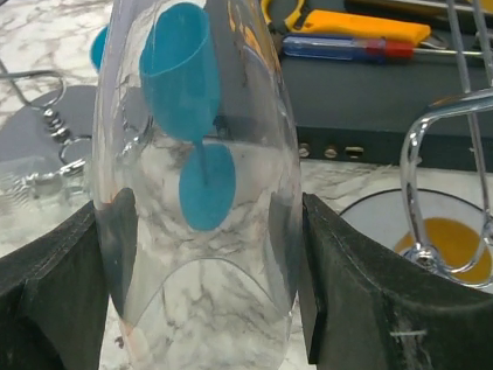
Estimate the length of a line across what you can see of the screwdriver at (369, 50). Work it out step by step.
Real size ≈ 15.8 cm
Endpoints: (282, 45), (454, 55)
Size in pixels = √((454 − 282)² + (55 − 45)²) = 172 px
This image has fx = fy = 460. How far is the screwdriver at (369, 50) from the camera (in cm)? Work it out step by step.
Depth = focal length × real size / size in pixels = 460 × 15.8 / 172 = 42.3 cm
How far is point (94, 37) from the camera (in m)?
0.637
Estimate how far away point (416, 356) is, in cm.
6.1
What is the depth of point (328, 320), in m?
0.113
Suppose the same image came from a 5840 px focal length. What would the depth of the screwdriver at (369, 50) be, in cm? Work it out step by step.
Depth = focal length × real size / size in pixels = 5840 × 15.8 / 172 = 536.5 cm
